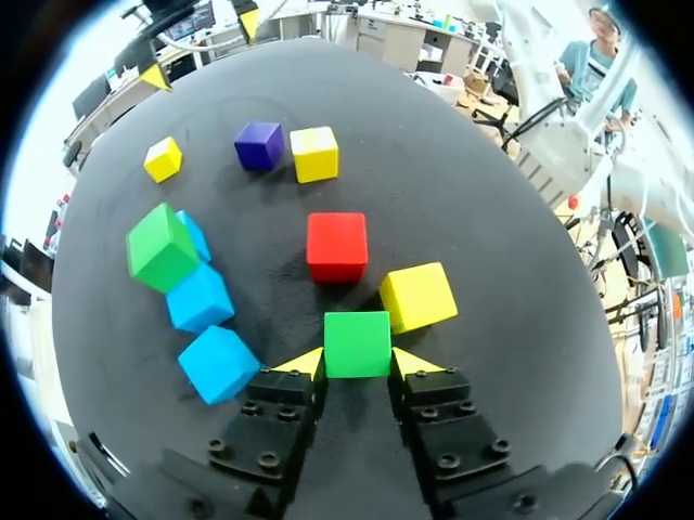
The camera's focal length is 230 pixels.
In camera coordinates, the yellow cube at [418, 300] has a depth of 11.0 centimeters.
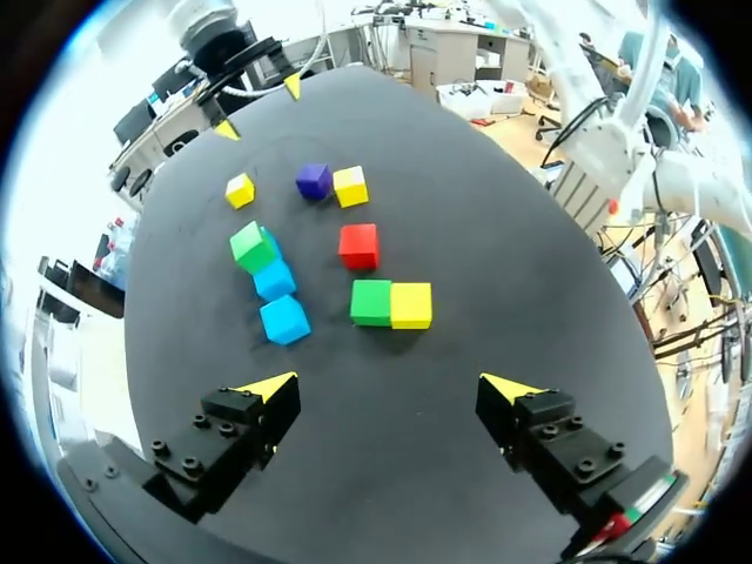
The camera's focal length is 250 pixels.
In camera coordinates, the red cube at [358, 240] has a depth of 21.2 centimeters.
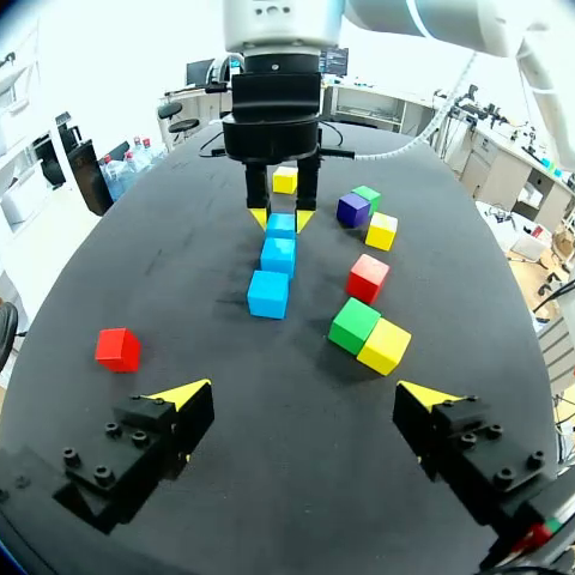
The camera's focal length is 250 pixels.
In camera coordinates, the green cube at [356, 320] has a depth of 19.6 centimeters.
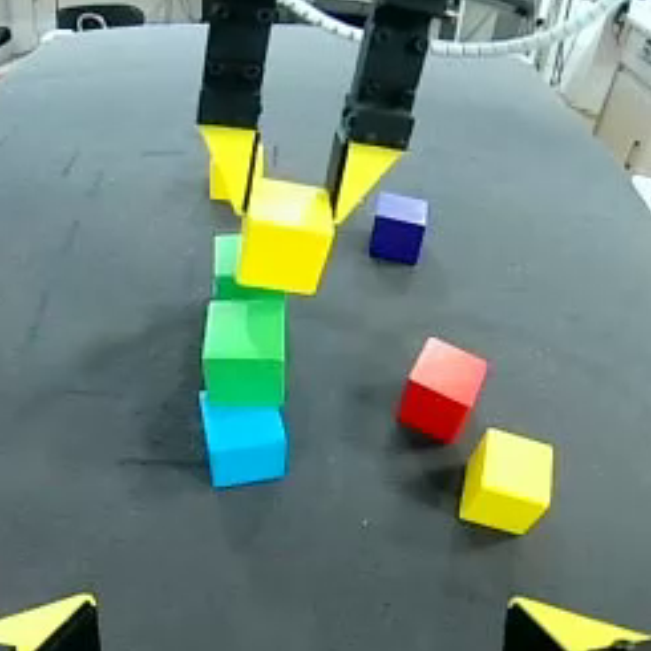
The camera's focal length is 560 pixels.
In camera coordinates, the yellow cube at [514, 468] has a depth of 21.4 centimeters.
